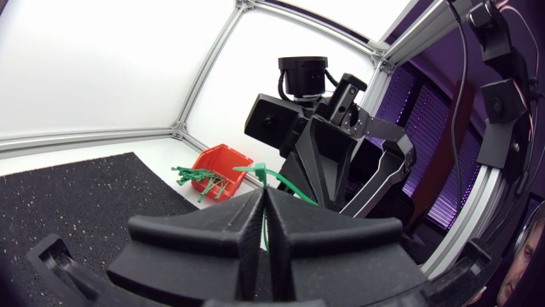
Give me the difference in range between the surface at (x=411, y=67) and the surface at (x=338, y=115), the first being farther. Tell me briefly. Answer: It's 183.5 centimeters deeper.
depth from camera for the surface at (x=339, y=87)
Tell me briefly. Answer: 16.6 centimeters, roughly.
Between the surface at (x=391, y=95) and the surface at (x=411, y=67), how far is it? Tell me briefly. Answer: Approximately 55.5 centimeters.
